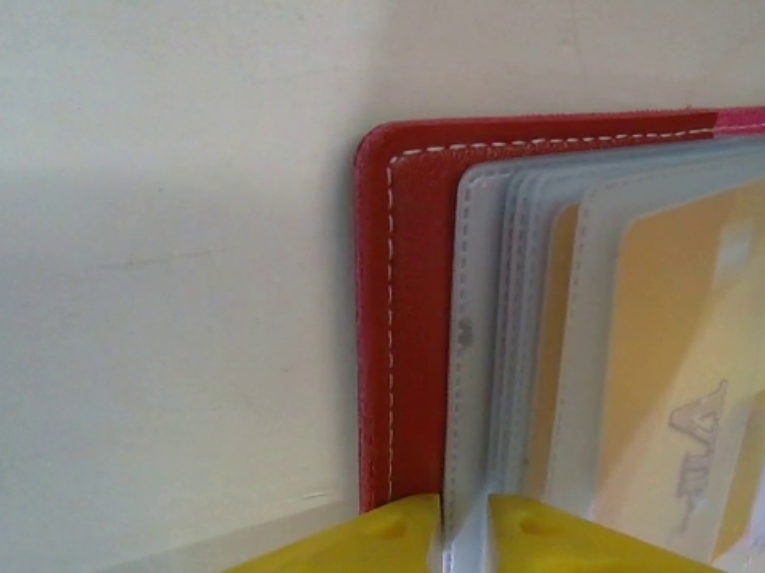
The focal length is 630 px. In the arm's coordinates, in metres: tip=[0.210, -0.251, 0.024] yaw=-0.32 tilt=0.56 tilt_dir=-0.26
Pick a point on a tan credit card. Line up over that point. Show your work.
Tan credit card: pixel (703, 267)
Spot straight below the gripper: (460, 522)
Gap right in the image: about 0.041 m
Gap up in the image: about 0.033 m
Image right, in the arm's axes = (cos(yaw), sin(yaw)) = (cos(-0.32), sin(-0.32)) = (0.949, -0.315)
Image up, in the arm's axes = (-sin(yaw), cos(yaw)) = (0.315, 0.949)
Move = gap right * image right + gap up * image up = 0.041 * (0.949, -0.315) + 0.033 * (0.315, 0.949) = (0.049, 0.018) m
Goal = tip + move = (0.210, -0.251) + (0.049, 0.018) = (0.259, -0.233) m
Length of the move = sqrt(0.049^2 + 0.018^2) = 0.052 m
Already lined up (within 0.02 m)? 0.052 >= 0.02, so no
